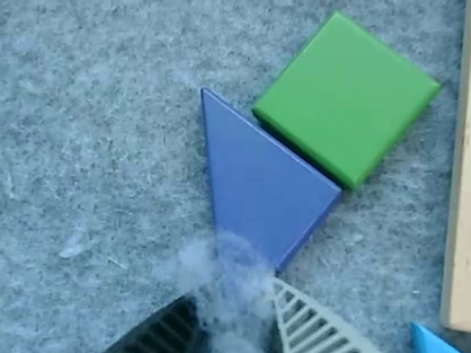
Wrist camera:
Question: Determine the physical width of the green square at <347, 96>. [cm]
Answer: 3.3 centimeters

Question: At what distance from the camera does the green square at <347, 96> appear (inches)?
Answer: 5.1 inches

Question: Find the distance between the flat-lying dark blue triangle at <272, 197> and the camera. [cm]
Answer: 12.7 centimeters

